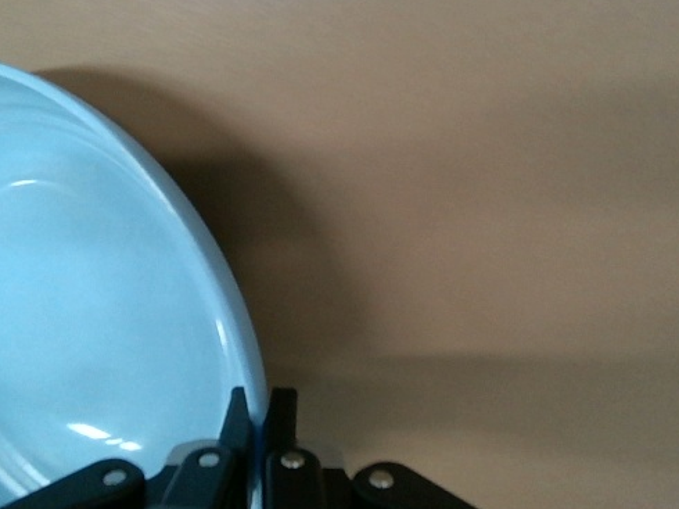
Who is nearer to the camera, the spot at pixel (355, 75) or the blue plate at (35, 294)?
spot at pixel (355, 75)
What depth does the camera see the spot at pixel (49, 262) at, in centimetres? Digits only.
18.2
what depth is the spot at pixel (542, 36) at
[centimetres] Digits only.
13.4
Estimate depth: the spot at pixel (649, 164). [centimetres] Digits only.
13.9
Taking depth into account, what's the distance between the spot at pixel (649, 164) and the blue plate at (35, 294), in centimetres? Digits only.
19.9
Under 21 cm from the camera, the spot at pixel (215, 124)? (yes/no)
yes
